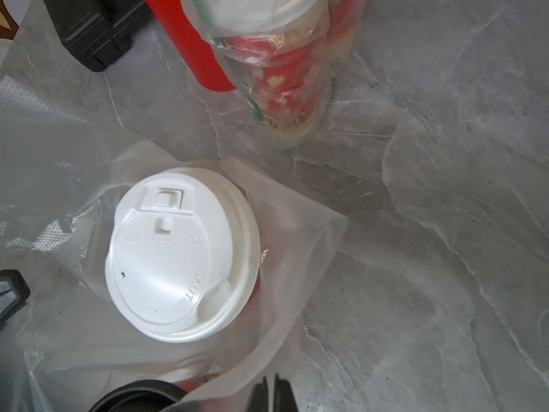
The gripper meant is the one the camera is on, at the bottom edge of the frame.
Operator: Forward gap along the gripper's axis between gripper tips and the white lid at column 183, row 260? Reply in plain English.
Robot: The gripper's remaining advance to be level with the white lid at column 183, row 260 is 0.066 metres.
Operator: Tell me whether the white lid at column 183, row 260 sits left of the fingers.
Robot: yep
